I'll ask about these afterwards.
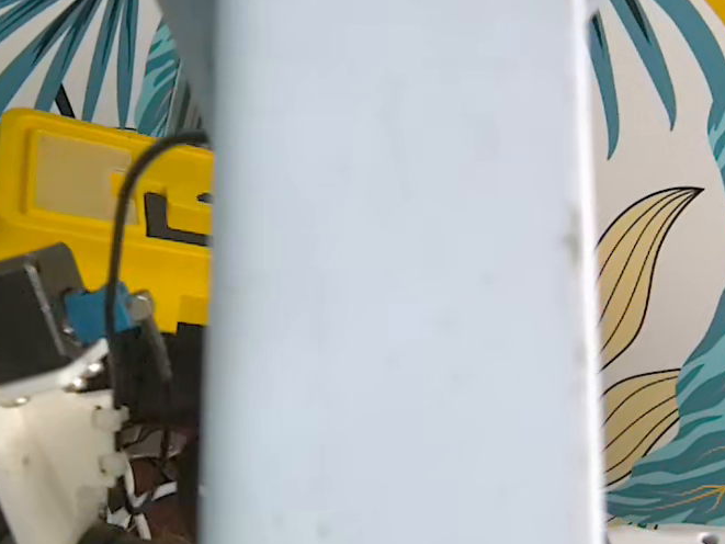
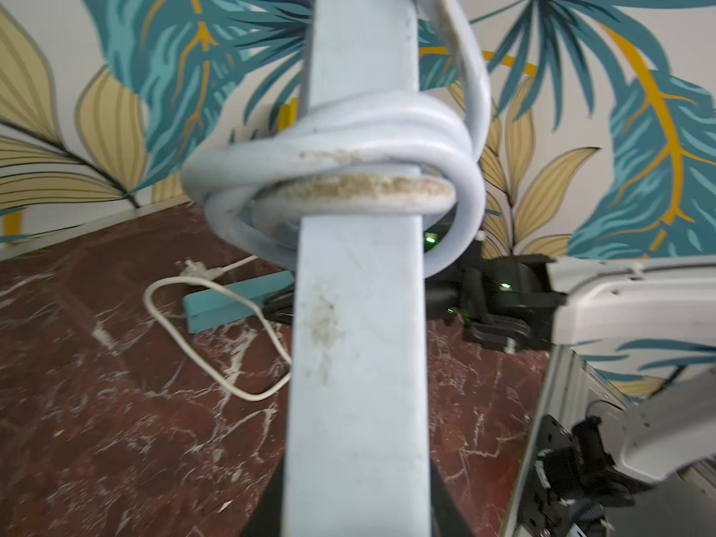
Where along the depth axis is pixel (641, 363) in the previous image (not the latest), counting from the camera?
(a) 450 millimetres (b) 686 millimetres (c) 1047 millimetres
b
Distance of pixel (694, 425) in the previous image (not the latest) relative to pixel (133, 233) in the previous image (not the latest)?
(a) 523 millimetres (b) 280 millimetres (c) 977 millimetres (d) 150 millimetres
a
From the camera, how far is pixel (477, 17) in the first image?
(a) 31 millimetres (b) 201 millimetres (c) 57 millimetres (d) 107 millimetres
c
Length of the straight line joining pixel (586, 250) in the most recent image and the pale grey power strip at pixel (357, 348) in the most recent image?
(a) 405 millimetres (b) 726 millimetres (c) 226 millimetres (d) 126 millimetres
b
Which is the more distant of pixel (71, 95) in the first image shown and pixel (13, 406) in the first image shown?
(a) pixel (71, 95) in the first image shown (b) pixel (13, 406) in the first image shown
a
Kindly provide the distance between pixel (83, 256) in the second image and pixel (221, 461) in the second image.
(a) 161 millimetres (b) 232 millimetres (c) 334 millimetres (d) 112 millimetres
c
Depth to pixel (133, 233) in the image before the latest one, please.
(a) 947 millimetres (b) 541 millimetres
b
